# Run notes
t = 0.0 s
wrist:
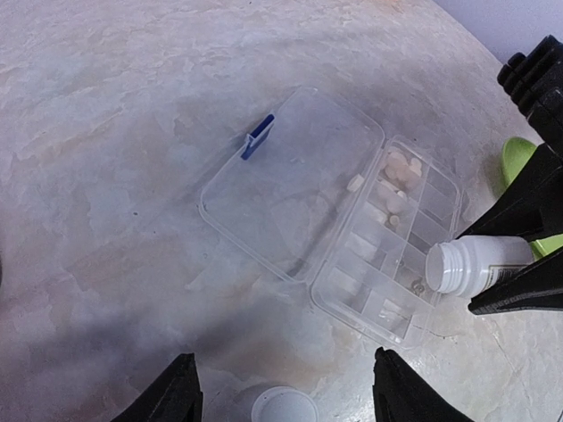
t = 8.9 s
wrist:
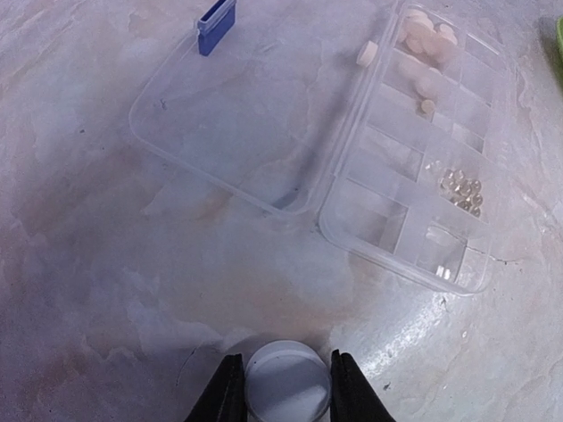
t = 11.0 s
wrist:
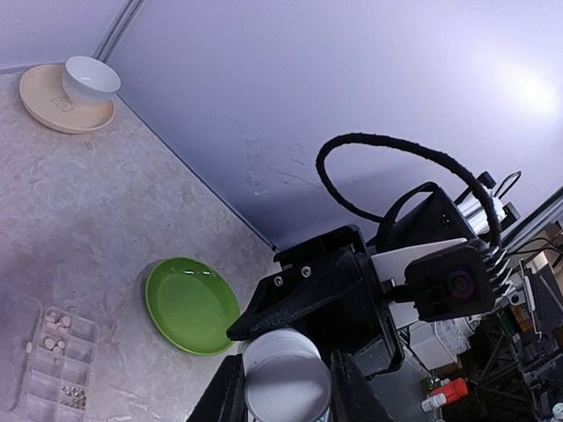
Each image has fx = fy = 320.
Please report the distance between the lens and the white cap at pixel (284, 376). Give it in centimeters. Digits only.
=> 8.5
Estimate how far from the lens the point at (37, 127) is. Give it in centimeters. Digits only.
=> 39.4
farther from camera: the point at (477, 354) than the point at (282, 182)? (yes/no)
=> yes
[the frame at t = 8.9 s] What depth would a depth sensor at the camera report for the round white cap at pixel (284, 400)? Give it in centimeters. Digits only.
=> 8.3
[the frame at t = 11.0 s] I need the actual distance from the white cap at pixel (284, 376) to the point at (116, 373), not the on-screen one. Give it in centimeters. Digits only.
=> 29.8
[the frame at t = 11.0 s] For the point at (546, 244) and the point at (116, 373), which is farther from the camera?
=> point at (546, 244)
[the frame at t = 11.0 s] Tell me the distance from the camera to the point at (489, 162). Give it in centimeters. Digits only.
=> 56.1
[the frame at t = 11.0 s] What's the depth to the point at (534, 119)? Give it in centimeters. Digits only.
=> 49.7
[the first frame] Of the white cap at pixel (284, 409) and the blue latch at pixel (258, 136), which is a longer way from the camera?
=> blue latch
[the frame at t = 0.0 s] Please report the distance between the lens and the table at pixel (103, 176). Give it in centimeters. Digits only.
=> 15.6
